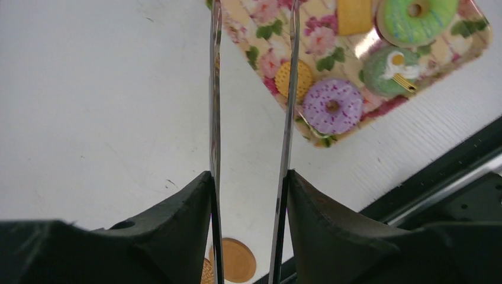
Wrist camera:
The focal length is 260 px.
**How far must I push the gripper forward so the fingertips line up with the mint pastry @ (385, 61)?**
around 15.4 cm

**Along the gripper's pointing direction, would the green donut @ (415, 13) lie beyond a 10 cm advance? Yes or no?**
yes

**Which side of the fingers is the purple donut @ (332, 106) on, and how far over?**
right: 9.7 cm

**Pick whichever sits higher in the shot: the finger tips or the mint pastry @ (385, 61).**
the mint pastry @ (385, 61)

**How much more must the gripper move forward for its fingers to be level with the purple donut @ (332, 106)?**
around 14.5 cm

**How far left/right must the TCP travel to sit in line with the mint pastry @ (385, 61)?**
right: 14.1 cm

